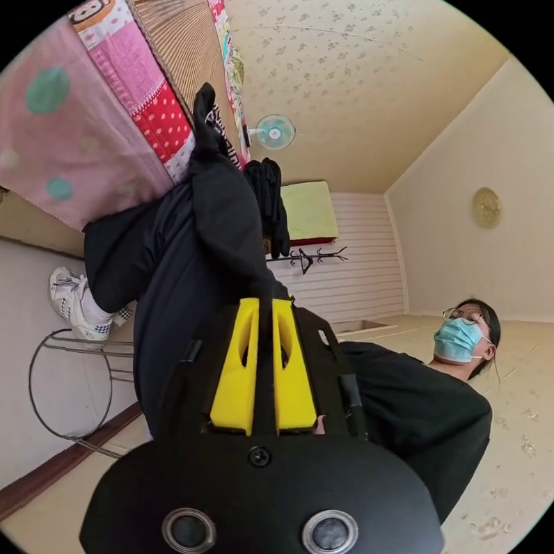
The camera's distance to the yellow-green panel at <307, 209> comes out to 3.4m.
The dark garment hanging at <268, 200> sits 1.0m from the camera.
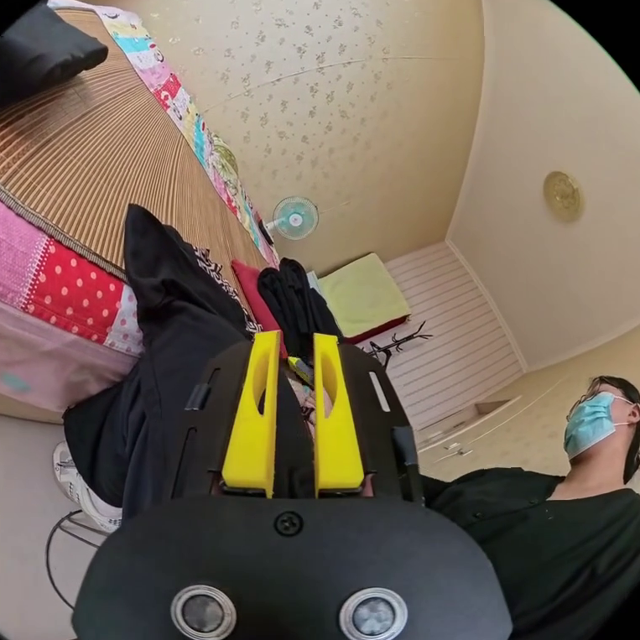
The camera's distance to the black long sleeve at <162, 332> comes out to 0.3m.
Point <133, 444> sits 0.2m from the camera.
